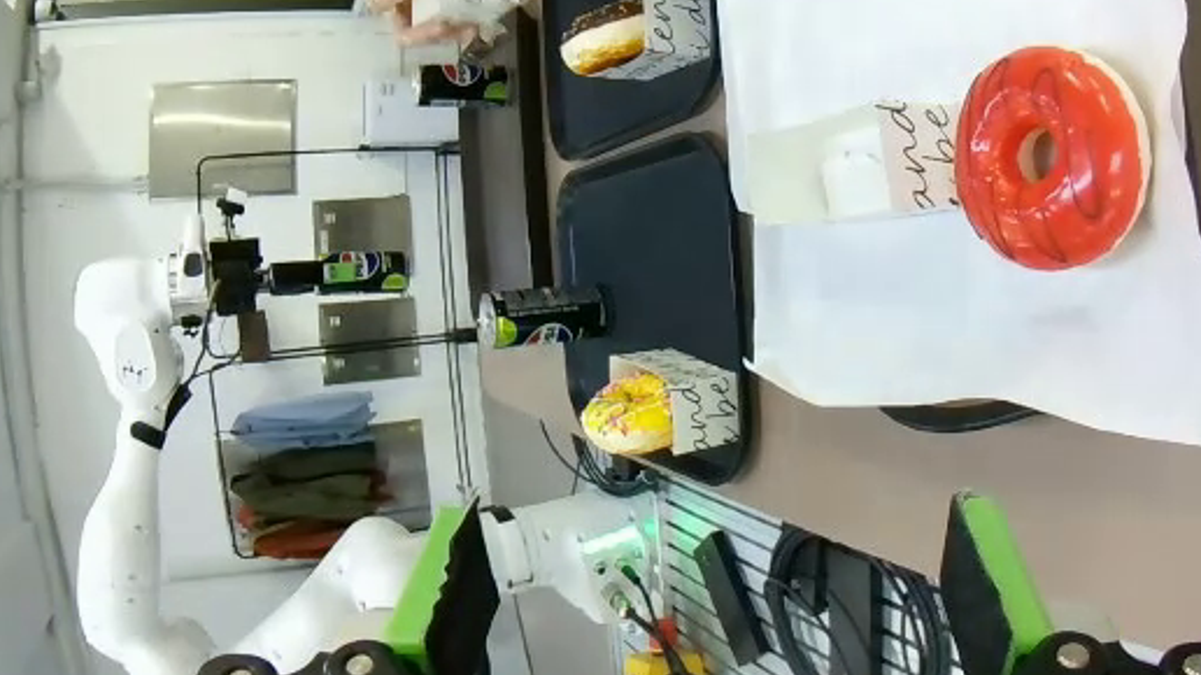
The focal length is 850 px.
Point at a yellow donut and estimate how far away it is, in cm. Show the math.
Pixel: (627, 420)
Endpoints: (617, 379), (635, 451)
Apparent size = √((635 − 617)² + (451 − 379)²) = 74 px
Physical size ≈ 5.4 cm
Distance from the camera = focal length × physical size / apparent size = 850 × 5.4 / 74 = 62.0 cm
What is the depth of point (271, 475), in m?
3.300
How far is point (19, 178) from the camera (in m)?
2.749
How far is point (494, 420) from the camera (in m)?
3.654
